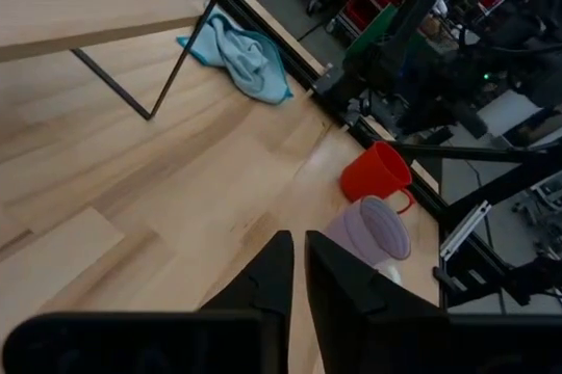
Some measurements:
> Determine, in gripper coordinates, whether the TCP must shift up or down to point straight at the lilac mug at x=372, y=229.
down
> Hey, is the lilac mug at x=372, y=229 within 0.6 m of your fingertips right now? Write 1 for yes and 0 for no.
1
